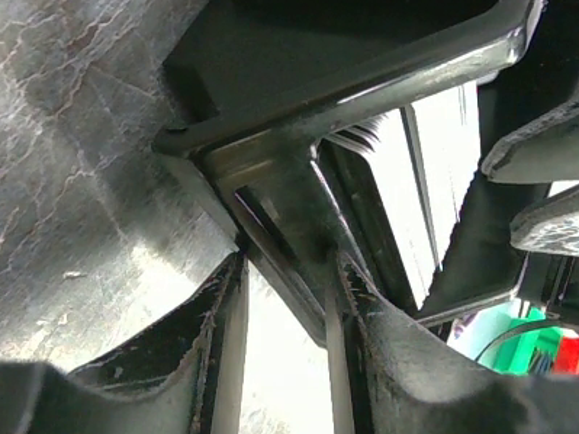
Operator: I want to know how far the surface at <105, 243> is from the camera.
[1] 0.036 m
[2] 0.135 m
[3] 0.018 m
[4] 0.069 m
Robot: 2
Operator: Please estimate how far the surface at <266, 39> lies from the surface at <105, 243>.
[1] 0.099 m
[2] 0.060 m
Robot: 2
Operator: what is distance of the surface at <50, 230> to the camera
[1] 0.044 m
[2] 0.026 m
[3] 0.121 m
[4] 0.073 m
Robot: 3
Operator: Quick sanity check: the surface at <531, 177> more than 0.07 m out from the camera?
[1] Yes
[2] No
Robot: 1
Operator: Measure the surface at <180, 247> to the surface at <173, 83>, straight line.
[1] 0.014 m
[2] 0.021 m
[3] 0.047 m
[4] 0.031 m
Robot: 3
